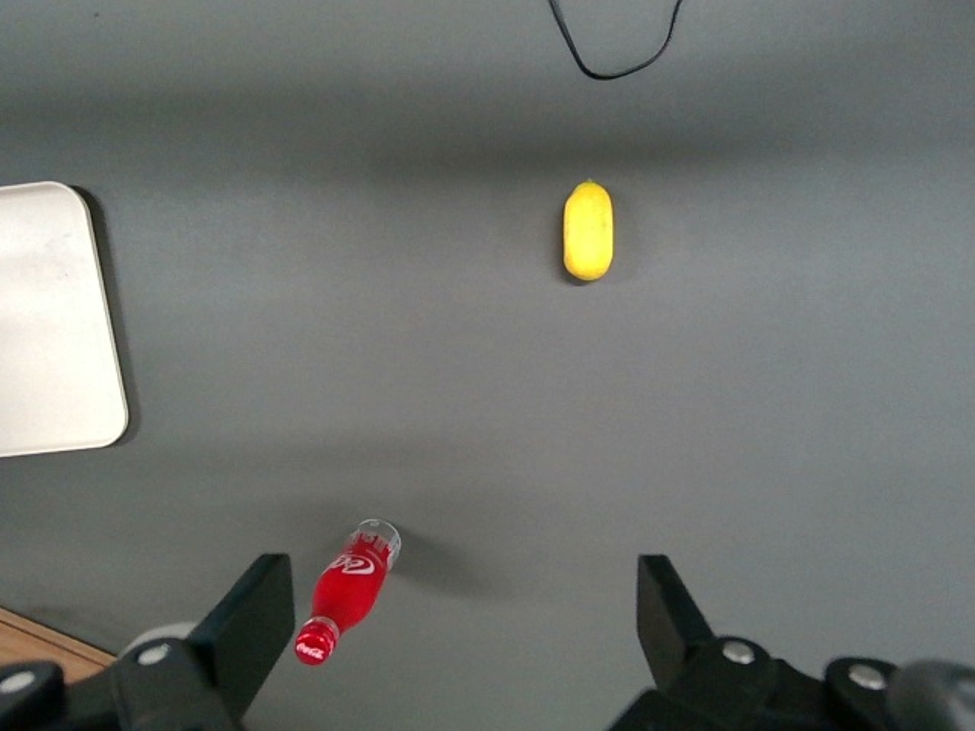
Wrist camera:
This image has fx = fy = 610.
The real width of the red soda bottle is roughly 4.9 cm.
